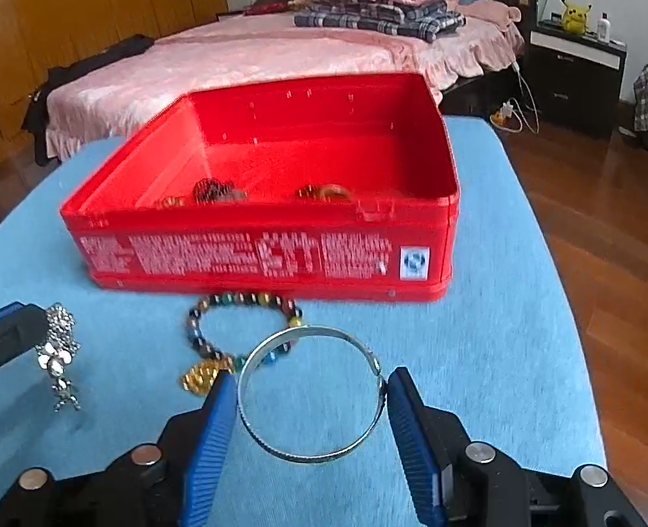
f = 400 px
[INFO] lens-to-wooden floor at (636, 256) distance: 0.925 m
[INFO] greater camera distance (the point at (344, 31), the point at (168, 479)): The point at (344, 31)
[INFO] camera-nearest of the point at (362, 390) and the point at (139, 122): The point at (362, 390)
[INFO] camera-to-point at (36, 179) distance: 1.922 m
[INFO] greater camera distance (the point at (126, 290), the point at (26, 226)): The point at (26, 226)
[INFO] the wooden floor at (636, 256) distance from the point at (139, 122): 1.368 m
